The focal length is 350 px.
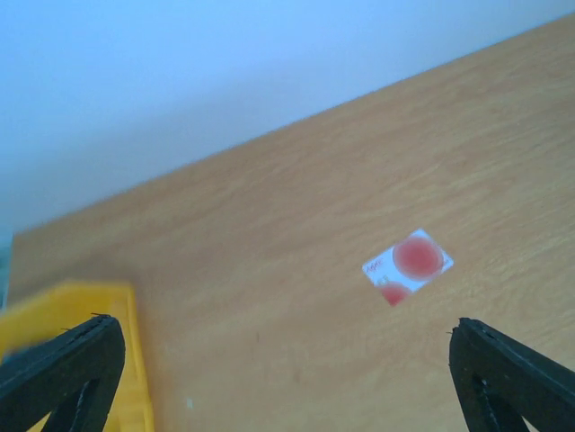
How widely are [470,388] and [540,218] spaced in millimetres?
388

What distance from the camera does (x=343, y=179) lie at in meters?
0.457

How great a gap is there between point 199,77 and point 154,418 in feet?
1.217

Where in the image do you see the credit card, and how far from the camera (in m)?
[409,266], 0.382 m

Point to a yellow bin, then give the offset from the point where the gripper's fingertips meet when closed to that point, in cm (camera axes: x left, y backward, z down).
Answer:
(72,306), offset (22.5, -27.3, 6.4)

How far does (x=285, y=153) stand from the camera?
497 millimetres

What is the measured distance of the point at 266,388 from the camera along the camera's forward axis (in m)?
0.340

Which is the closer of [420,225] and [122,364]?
[122,364]

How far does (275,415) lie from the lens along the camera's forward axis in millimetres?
326

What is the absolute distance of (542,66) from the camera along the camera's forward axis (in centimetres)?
51.1

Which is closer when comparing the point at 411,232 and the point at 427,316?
the point at 427,316

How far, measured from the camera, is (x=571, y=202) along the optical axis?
392 millimetres

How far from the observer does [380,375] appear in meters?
0.330

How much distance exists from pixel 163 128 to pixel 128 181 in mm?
105

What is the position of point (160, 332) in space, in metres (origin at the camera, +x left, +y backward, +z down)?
(0.137, -0.385, 0.131)

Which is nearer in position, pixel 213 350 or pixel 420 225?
pixel 213 350

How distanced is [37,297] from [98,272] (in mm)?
95

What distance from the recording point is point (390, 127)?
0.493m

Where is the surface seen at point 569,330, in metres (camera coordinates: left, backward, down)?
(-0.266, -0.326, 0.109)
